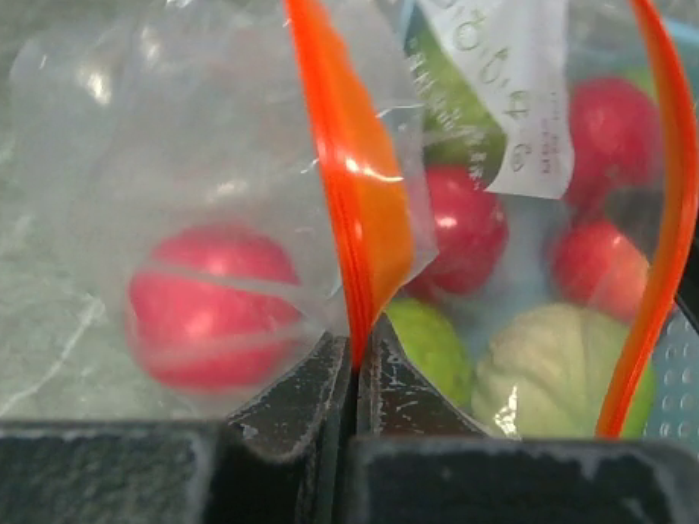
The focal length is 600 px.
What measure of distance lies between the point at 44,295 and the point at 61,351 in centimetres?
3.4

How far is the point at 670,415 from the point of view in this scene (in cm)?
32.5

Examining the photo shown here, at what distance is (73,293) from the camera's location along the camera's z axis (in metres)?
0.349

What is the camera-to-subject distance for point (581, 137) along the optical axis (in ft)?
0.977

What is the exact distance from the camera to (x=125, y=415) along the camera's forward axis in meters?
0.335

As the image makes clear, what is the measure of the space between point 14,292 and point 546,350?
291mm

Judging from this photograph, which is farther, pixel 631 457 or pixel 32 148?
pixel 32 148

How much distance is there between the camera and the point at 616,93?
0.981 ft

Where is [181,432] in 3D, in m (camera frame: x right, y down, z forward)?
(-0.010, 0.010, 0.035)

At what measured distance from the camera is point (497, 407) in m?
0.293

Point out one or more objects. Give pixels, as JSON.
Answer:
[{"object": "zip-top bag", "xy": [180, 114]}]

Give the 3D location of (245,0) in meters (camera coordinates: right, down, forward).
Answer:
(-0.071, -0.180, 0.409)

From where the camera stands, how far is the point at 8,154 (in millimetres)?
366

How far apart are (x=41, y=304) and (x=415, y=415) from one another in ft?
1.051

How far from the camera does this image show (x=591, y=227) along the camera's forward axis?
0.319 meters

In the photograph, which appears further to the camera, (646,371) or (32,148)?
(32,148)

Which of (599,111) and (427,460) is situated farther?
(599,111)

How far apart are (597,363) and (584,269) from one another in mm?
60
